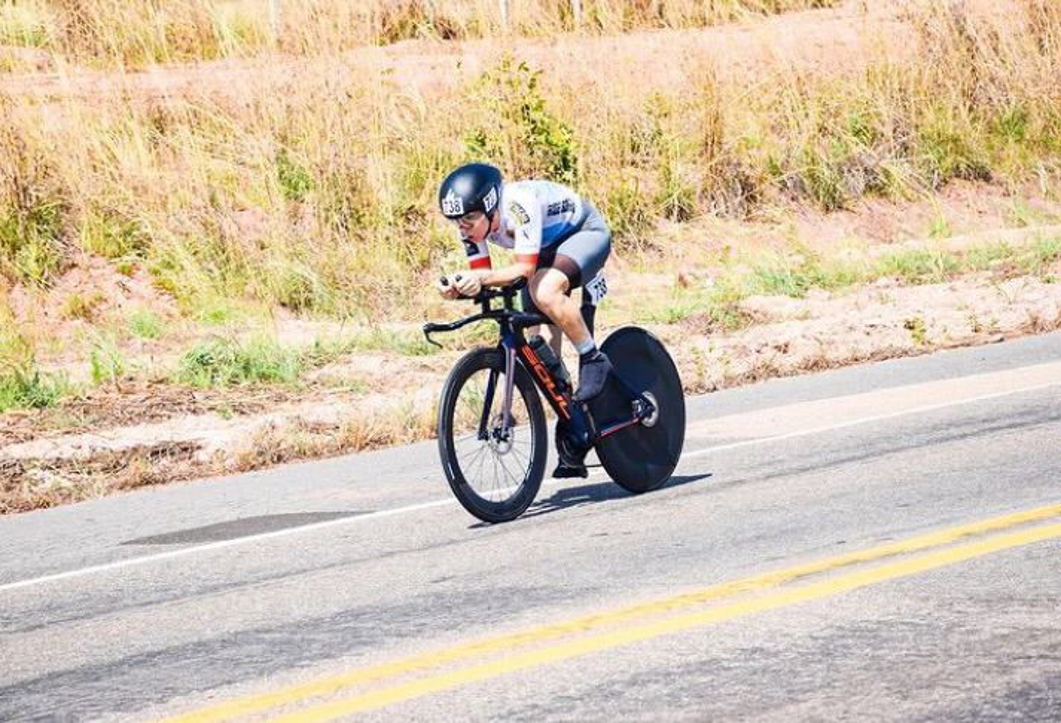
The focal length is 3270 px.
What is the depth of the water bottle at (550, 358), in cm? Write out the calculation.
Endpoints: (555, 331), (568, 390)
Physical size ≈ 30.0 cm
Size in the image = √((568 − 555)² + (390 − 331)²) = 60 px
Depth = focal length × physical size / size in the image = 3270 × 30.0 / 60 = 1635.0 cm
